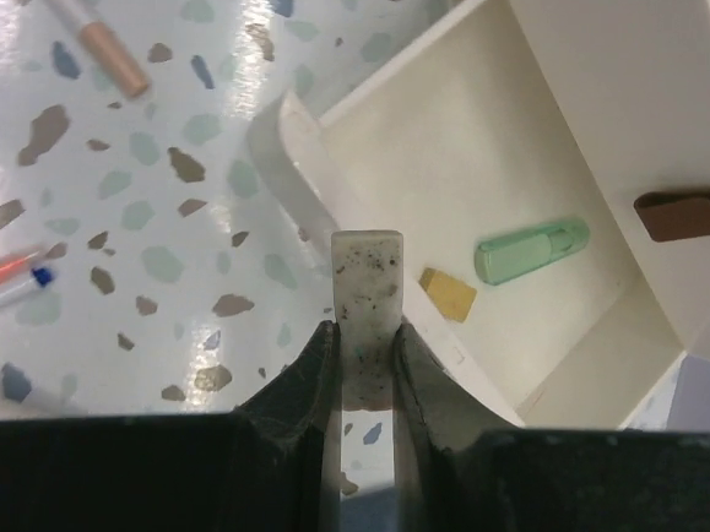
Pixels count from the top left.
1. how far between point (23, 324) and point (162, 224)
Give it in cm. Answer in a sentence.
They're about 7.6 cm apart.
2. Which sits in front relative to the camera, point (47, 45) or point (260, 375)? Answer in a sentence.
Point (47, 45) is the nearer one.
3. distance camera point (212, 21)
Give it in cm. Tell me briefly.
About 23.5 cm from the camera.
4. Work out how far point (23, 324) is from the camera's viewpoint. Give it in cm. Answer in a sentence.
It's roughly 22.5 cm from the lens.
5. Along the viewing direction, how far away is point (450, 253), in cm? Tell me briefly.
Close to 29.8 cm.
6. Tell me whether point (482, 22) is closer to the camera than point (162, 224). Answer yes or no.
No.
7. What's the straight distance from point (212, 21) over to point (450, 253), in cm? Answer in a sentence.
That's roughly 18.0 cm.
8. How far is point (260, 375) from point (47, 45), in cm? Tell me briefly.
Best guess: 18.4 cm.
